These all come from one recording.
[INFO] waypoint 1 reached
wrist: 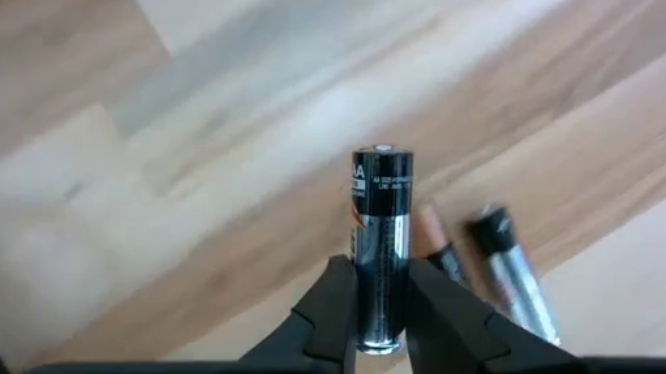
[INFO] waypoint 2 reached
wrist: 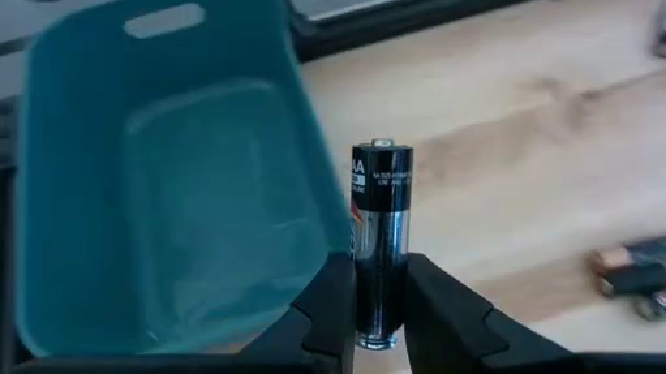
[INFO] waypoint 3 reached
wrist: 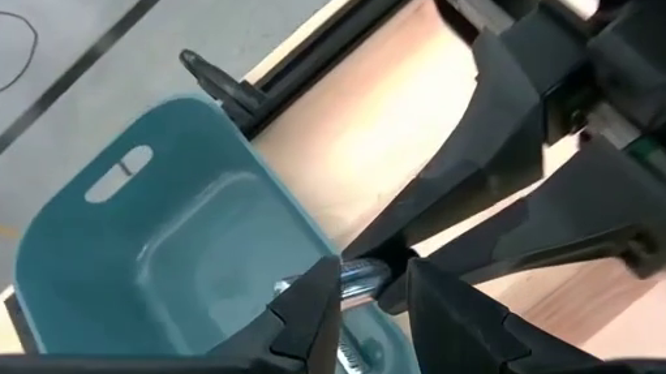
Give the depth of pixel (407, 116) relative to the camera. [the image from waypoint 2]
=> 28.5 cm
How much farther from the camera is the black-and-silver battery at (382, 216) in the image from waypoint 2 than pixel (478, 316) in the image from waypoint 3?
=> 2.0 cm
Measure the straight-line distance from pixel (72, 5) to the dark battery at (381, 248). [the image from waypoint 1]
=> 13.5 cm
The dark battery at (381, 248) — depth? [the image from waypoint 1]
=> 9.2 cm
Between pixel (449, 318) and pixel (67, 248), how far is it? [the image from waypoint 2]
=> 19.5 cm
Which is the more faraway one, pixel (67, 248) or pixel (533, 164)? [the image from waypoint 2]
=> Pixel (533, 164)
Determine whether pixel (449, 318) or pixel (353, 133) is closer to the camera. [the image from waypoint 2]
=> Pixel (449, 318)
